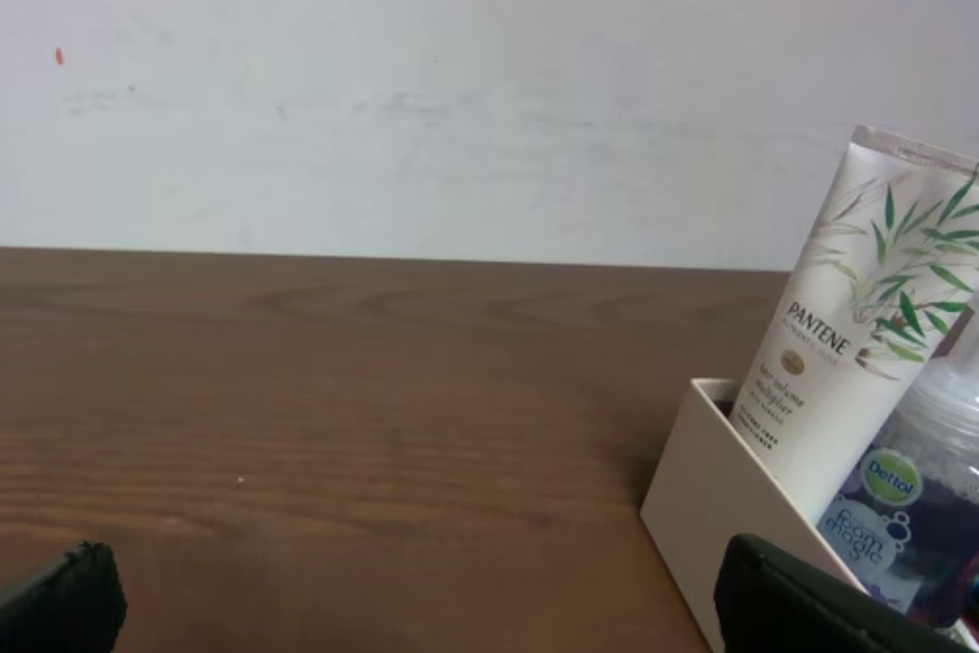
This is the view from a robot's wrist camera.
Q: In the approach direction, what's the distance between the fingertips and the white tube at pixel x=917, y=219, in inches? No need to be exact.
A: 5
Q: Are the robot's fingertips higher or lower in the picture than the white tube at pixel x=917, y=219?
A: lower
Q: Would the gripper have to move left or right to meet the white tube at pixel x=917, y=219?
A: right
